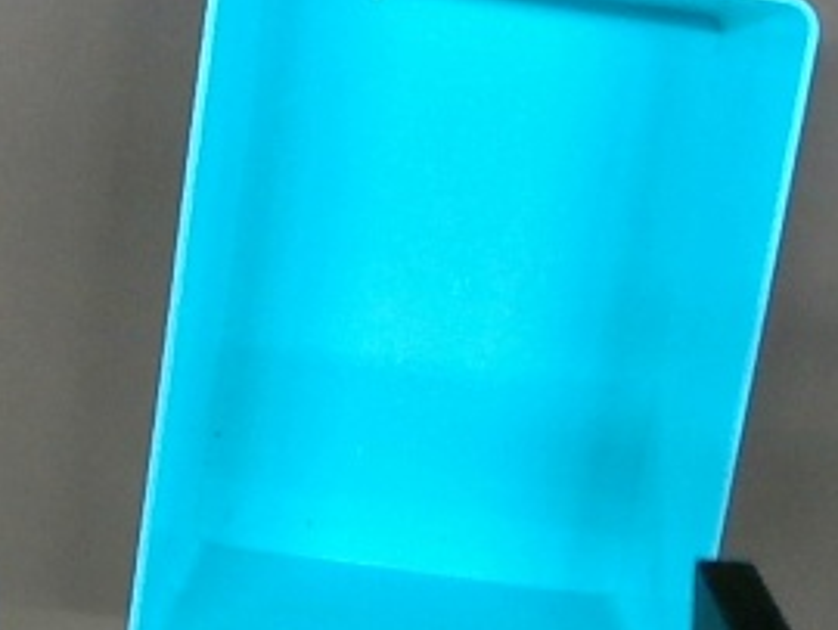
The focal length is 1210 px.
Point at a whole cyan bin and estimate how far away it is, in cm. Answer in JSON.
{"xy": [488, 172], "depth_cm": 57.7}
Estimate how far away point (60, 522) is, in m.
0.59
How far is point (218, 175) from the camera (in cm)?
52.1
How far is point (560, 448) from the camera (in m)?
0.59
